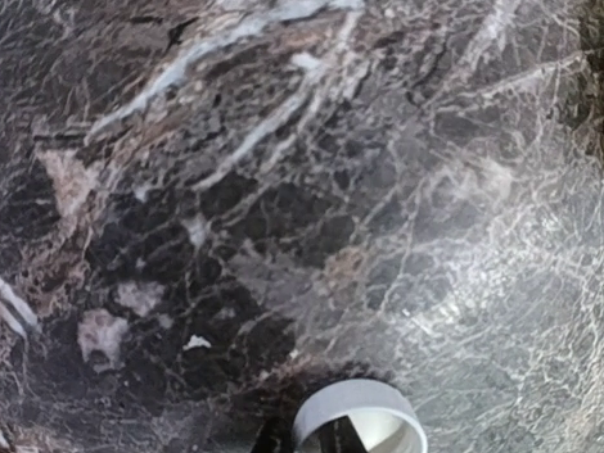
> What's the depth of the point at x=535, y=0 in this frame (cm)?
8.0 centimetres.
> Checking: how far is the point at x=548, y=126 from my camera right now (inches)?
3.4 inches.
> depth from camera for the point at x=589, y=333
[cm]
10.0 centimetres.
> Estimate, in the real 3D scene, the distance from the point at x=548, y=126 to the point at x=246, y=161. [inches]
2.6 inches.
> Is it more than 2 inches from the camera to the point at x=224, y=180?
Yes.
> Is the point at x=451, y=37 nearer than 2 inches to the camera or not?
No.
